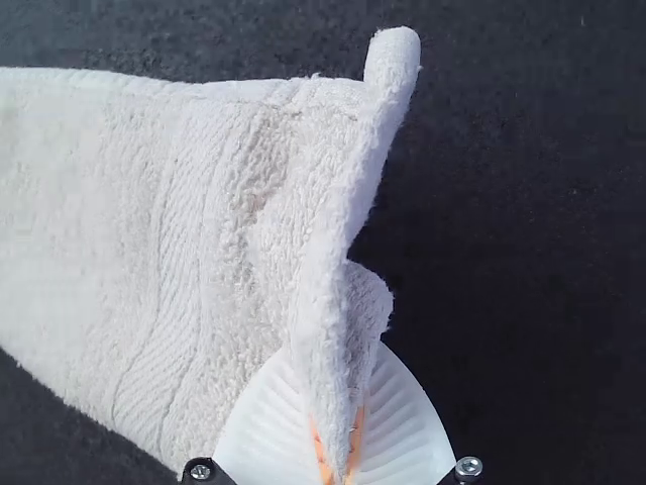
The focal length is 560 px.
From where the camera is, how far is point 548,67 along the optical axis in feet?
0.455

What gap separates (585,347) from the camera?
13.1 centimetres

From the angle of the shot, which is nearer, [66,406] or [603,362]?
[603,362]

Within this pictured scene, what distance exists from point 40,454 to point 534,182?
205 mm

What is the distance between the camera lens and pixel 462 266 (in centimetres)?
14.2

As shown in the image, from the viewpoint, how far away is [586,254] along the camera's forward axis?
0.133m

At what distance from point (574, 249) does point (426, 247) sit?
0.041 m

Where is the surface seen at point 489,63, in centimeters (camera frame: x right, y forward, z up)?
(4.5, 14.4, 5.4)

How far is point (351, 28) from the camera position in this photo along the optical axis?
153mm

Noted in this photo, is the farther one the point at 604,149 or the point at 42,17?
the point at 42,17

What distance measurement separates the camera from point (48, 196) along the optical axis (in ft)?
0.588

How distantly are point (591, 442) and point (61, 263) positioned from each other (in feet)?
0.596

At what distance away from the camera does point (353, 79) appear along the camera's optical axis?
14.2 cm

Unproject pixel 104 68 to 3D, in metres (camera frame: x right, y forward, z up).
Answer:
(-0.084, 0.179, 0.069)

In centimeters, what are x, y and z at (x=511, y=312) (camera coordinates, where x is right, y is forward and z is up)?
(4.7, 13.8, -1.5)

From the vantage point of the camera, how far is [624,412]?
0.127m

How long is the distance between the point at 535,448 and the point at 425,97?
10.2 centimetres

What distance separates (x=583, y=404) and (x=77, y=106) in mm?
193

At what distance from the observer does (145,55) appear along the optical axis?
175 mm

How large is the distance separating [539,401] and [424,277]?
4.7 cm
